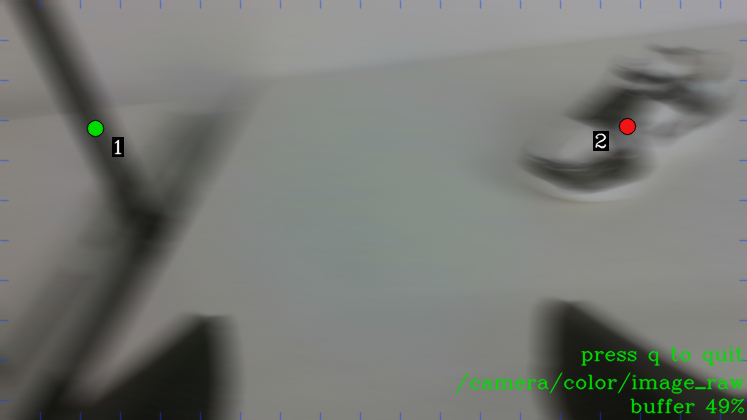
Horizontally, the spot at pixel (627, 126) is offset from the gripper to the right.
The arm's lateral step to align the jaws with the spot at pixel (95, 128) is 226 millimetres left.
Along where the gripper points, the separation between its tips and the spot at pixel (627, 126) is 245 millimetres.
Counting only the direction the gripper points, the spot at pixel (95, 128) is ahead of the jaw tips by 321 millimetres.
